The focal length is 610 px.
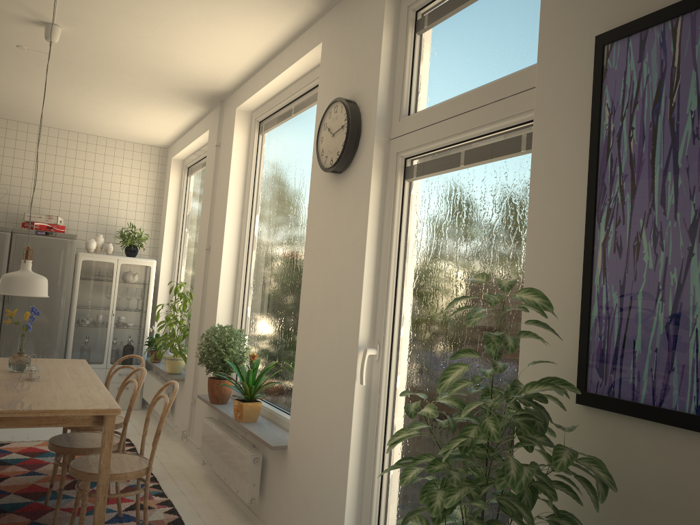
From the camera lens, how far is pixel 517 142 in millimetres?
2090

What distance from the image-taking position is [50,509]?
343cm

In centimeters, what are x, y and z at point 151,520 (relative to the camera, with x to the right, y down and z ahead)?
(-112, 147, 341)

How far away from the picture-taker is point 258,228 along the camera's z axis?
4529 millimetres

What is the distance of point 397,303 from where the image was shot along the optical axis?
265 cm

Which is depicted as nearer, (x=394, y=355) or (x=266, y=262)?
(x=394, y=355)

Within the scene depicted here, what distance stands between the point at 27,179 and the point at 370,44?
490cm

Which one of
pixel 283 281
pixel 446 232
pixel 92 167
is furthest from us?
pixel 92 167

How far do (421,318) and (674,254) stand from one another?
1.20 metres

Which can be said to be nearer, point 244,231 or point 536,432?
point 536,432

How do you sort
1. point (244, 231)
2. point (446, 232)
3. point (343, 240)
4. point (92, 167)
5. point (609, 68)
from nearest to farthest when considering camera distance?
point (609, 68)
point (446, 232)
point (343, 240)
point (244, 231)
point (92, 167)

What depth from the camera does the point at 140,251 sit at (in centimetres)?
684

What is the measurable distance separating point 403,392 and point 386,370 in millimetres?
1080

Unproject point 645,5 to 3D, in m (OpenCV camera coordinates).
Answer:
(0.76, -0.65, 1.56)

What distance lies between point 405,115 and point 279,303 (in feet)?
5.73

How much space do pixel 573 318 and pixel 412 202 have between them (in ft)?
3.63

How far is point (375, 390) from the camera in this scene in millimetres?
2667

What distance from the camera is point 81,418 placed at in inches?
109

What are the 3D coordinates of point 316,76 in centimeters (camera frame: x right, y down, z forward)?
(-21, -112, 376)

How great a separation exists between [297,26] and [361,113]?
1.02 m

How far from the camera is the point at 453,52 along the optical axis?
8.13 feet

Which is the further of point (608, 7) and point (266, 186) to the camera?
point (266, 186)

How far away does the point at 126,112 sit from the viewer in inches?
222
